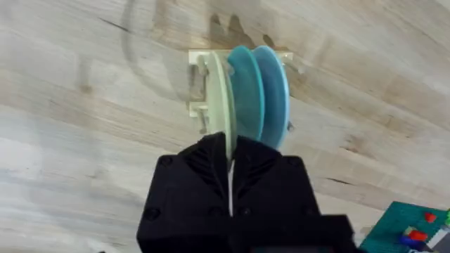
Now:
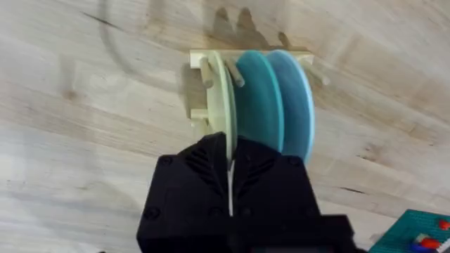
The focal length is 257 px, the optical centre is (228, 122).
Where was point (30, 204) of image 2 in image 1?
[45, 192]
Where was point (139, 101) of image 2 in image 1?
[145, 95]
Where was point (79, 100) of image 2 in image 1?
[94, 94]
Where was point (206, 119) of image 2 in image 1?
[203, 110]
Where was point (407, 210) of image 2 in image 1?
[393, 202]
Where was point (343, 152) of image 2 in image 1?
[327, 143]
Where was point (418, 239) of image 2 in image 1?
[407, 232]
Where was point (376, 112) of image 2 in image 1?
[353, 105]
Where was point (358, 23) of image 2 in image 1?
[330, 26]
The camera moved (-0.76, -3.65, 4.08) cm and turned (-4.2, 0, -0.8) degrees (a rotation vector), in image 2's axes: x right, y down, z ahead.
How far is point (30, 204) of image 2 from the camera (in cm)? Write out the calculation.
Match in image 1: (45, 192)
Lens distortion: small
Corrected for the turn = (45, 192) rotated by (4.2, 0, 0.8) degrees = (47, 170)
Shift in y = 170 - 204 = -34 px
Pixels from centre = 170 - 122 = 48 px
Depth = (focal length * move down - pixels from centre * move ahead) / shift = (257 * (-3.65) - 48 * 4.08) / (-34) = (-938.05 - 195.84) / (-34) = -1133.89 / (-34) = 33.3 cm
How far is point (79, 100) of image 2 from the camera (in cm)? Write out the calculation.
Match in image 1: (94, 94)
Lens distortion: small
Corrected for the turn = (94, 94) rotated by (4.2, 0, 0.8) degrees = (93, 73)
Shift in y = 73 - 100 = -27 px
Pixels from centre = 73 - 122 = -49 px
Depth = (focal length * move down - pixels from centre * move ahead) / shift = (257 * (-3.65) - (-49) * 4.08) / (-27) = (-938.05 - (-199.92)) / (-27) = -738.13 / (-27) = 27.3 cm
